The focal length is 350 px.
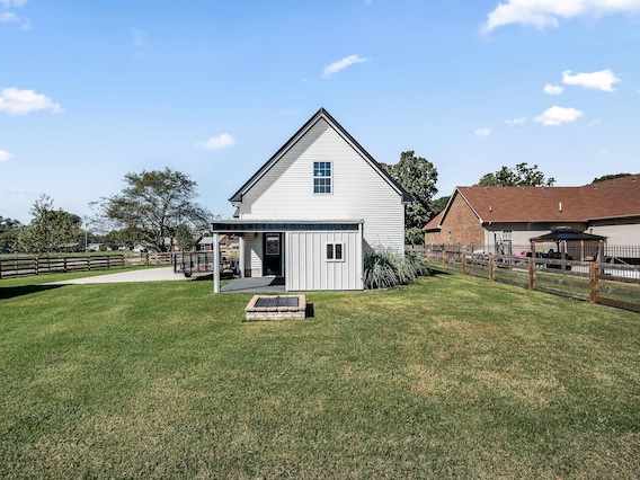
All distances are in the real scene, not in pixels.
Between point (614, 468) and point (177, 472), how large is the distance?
4491mm

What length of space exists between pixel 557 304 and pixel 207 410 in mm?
11243

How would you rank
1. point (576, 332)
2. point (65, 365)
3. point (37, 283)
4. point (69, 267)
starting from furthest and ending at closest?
point (69, 267)
point (37, 283)
point (576, 332)
point (65, 365)

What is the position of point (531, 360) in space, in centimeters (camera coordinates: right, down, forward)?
(394, 224, 666)

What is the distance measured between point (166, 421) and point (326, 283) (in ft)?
33.8

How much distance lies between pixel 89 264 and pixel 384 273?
25.1 metres

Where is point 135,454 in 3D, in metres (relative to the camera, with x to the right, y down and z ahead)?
(-2.03, 2.37, 3.87)

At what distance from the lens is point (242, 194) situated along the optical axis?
709 inches

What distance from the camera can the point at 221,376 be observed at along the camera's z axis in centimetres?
586

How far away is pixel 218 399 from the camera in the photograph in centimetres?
507

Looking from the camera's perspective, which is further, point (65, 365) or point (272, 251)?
point (272, 251)

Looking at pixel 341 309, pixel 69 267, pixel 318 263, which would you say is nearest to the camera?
pixel 341 309

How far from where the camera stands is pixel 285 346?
7.38 metres

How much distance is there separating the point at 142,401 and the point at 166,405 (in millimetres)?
394

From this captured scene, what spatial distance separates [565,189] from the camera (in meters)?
33.4

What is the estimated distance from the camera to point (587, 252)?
25813 millimetres

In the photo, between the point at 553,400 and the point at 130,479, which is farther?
the point at 553,400

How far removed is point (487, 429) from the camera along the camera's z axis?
435cm

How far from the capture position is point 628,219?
25077 mm

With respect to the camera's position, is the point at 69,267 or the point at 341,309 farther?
the point at 69,267

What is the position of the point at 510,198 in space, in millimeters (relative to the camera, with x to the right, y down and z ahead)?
(17503, -3761, 32666)

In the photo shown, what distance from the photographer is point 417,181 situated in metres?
47.9

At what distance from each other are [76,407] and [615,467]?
6.56m
